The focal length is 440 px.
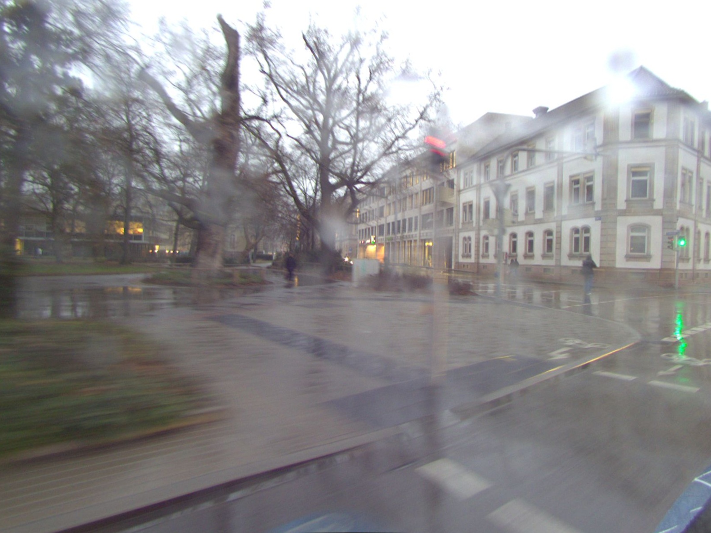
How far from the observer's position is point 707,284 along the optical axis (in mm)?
28761

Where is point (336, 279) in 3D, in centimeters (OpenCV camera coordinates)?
(-128, 79, 2879)

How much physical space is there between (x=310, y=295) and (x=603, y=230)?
24.5m

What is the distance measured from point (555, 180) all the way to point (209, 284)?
29.2m

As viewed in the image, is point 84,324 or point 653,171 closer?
point 84,324

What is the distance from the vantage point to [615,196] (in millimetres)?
29917

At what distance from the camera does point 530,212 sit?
129 ft

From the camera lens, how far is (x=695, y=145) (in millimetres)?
30335

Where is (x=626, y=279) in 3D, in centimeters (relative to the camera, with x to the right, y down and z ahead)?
(1825, 83, 2975)

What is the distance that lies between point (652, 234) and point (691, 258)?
4316mm

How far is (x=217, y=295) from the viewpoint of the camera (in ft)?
76.8

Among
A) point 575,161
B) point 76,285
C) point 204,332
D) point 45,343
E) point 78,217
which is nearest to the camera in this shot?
point 45,343

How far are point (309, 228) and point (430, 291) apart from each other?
32347 millimetres

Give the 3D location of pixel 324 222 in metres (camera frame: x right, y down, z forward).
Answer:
(-2.40, -3.20, 33.38)

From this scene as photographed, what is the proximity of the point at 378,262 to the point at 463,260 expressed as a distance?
29.9 meters

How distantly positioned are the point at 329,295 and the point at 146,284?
8721 mm

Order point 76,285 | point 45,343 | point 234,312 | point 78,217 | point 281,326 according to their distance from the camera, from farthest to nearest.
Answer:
point 78,217
point 76,285
point 234,312
point 281,326
point 45,343

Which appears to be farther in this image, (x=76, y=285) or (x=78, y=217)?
(x=78, y=217)

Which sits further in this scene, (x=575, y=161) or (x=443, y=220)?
(x=443, y=220)

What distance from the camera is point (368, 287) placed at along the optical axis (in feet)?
66.0

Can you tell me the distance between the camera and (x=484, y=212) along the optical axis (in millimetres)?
47192

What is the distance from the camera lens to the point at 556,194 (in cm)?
3578

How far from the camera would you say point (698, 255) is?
31.6m
